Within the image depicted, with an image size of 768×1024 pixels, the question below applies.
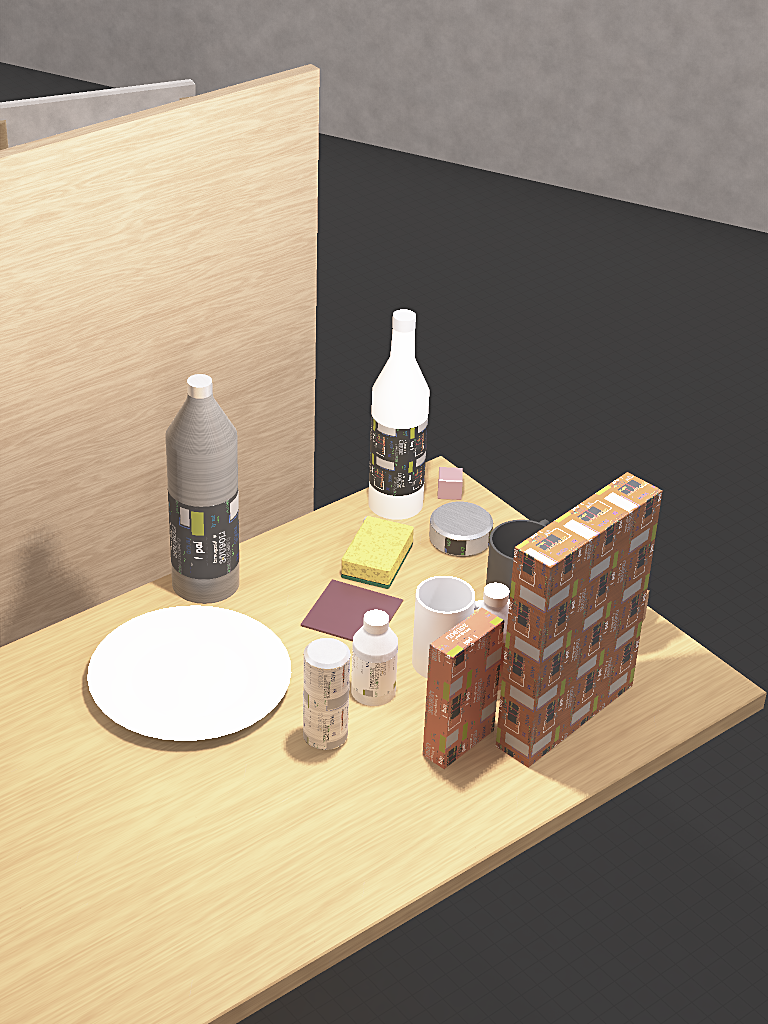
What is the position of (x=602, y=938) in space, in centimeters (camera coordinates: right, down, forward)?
(36.3, 70.8, 304.2)

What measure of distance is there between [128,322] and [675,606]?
1.586m

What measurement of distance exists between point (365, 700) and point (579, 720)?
257 mm

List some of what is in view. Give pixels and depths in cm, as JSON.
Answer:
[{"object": "block", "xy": [450, 483], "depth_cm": 253.6}, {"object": "can", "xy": [326, 693], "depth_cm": 208.7}]

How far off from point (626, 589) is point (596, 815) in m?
1.237

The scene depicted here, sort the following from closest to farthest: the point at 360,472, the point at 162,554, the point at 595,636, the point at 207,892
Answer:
the point at 207,892, the point at 595,636, the point at 162,554, the point at 360,472

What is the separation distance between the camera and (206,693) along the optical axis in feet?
7.255

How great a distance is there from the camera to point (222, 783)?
6.878ft

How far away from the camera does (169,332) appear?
2624 millimetres

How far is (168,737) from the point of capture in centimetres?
213.1

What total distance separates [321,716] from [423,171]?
3.427m

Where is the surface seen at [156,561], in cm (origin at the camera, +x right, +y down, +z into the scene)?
(-35.3, 7.7, 284.0)

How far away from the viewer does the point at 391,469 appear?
246.3cm

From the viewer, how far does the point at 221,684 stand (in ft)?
7.300

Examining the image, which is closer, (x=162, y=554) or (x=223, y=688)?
(x=223, y=688)

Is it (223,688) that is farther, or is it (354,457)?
(354,457)

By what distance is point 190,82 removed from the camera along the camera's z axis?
3692 mm

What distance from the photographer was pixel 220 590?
7.702ft
